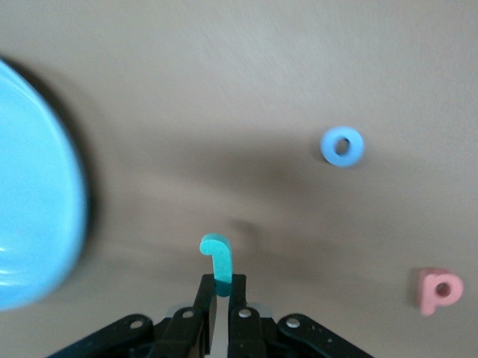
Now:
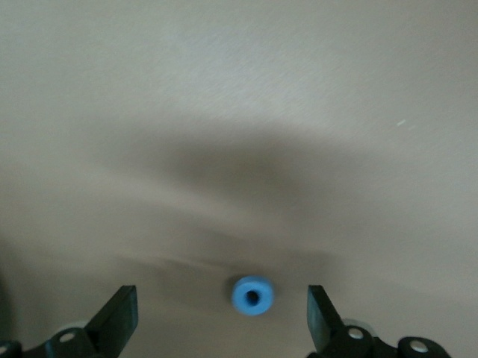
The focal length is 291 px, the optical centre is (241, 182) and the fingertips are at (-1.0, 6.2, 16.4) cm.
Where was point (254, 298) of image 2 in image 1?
[345, 146]
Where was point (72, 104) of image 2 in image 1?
out of view
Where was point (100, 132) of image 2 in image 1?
out of view
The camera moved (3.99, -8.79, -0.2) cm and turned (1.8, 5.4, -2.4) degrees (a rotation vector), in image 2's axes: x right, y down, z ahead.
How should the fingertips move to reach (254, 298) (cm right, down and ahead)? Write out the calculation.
Same point in image 1: (345, 146)
Lens distortion: small
Without the rotation = (345, 146) rotated by (-1.8, -5.4, 2.4) degrees = (316, 160)
Shift in y = 160 - 298 = -138 px
Pixels from centre = 160 - 182 = -22 px
Depth = (focal length * move down - pixels from centre * move ahead) / shift = (291 * (-8.79) - (-22) * (-0.2)) / (-138) = (-2557.89 - 4.4) / (-138) = -2562.29 / (-138) = 18.6 cm
Right of the camera = (x - centre x) * depth / focal length = (254 - 241) * 18.6 / 291 = 0.8 cm
Down from the camera = (y - centre y) * depth / focal length = (298 - 182) * 18.6 / 291 = 7.4 cm
Offset = (right, down, depth) - fingertips = (0.8, 7.4, 18.6) - (-1.0, 6.2, 16.4) = (1.8, 1.2, 2.2) cm
Between the fingers? no
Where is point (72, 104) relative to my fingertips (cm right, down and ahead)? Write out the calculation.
Same point in image 1: out of view, so can't triangulate
Depth by eye: about 17.1 cm
Right of the camera: about -10.1 cm
Down from the camera: about -4.6 cm
Offset = (right, down, depth) - fingertips = (-10.1, -4.6, 17.1) - (-1.0, 6.2, 16.4) = (-9.1, -10.8, 0.7) cm
Between the fingers? no
